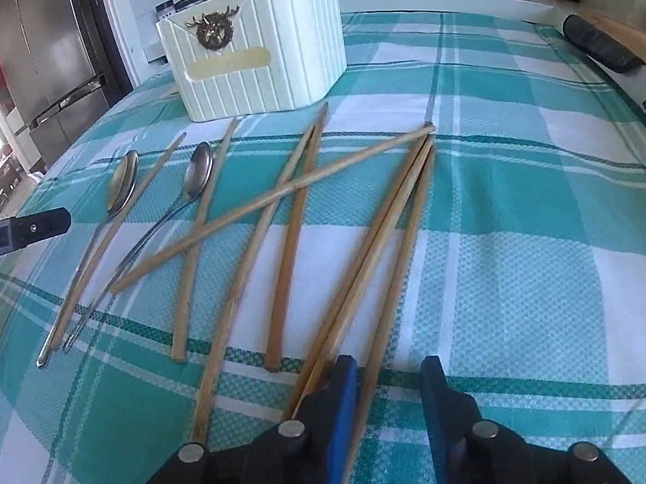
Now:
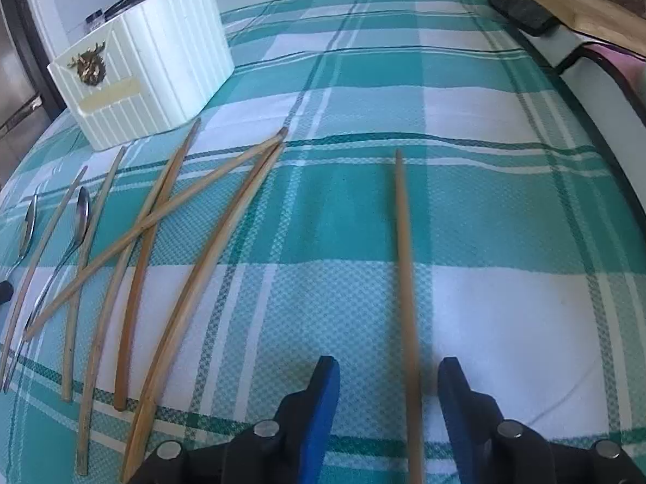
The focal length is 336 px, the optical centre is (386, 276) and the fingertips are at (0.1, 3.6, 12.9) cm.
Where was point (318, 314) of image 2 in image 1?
[510, 277]
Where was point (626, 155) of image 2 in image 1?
out of view
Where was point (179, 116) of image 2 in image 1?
[305, 97]
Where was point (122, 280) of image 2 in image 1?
[265, 236]
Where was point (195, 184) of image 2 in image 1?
[348, 157]
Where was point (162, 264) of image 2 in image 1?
[322, 224]
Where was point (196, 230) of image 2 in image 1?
[359, 197]
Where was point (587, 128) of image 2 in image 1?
out of view
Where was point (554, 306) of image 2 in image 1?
out of view
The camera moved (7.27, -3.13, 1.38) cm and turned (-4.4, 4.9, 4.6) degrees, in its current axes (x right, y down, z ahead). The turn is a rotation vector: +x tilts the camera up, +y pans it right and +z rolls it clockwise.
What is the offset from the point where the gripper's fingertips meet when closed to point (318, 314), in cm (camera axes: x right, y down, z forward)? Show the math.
Match in image 1: (510, 277)
Lens distortion: small
Without the rotation = (510, 277) rotated by (4.4, -4.9, -4.6) degrees = (477, 243)
Shift in x = 477 - 318 = 159 px
Pixels from centre = 477 - 386 = 91 px
Depth = (focal length * move right - pixels from centre * move ahead) / shift = (336 * 7.27 - 91 * 1.38) / 159 = (2442.72 - 125.58) / 159 = 2317.14 / 159 = 14.6 cm
Right of the camera = (x - centre x) * depth / focal length = (318 - 386) * 14.6 / 336 = -3.0 cm
Down from the camera = (y - centre y) * depth / focal length = (314 - 276) * 14.6 / 336 = 1.7 cm
Offset = (right, down, depth) - fingertips = (-3.0, 1.7, 14.6) - (0.1, 3.6, 12.9) = (-3.1, -1.9, 1.7) cm
Between the fingers? no
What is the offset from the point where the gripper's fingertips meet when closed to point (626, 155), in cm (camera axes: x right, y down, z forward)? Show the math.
Match in image 1: out of view, so can't triangulate
Estimated depth ~ 15.4 cm
Right of the camera ~ 14.4 cm
Down from the camera ~ -7.3 cm
Offset = (right, down, depth) - fingertips = (14.4, -7.3, 15.4) - (0.1, 3.6, 12.9) = (14.3, -10.9, 2.5) cm
Between the fingers? no
